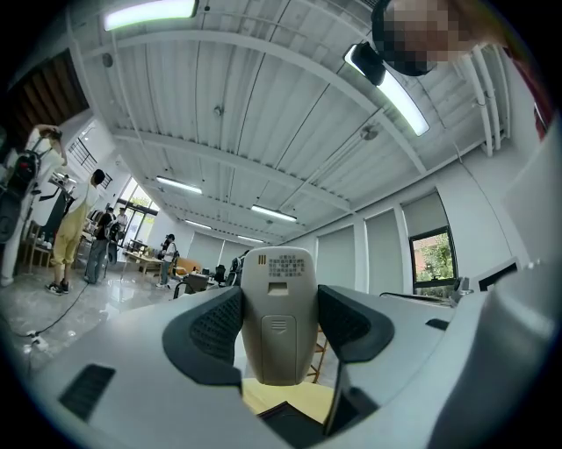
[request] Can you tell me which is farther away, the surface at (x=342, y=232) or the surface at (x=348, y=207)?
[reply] the surface at (x=342, y=232)
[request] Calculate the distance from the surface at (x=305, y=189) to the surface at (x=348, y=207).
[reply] 1.28m
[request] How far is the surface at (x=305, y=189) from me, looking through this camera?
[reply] 2.66m
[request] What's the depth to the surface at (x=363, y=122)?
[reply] 1.37m
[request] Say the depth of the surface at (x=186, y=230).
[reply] 5.29m
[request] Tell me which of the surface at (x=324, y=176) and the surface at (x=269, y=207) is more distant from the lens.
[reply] the surface at (x=269, y=207)
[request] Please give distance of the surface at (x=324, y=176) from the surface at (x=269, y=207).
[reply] 1.95m
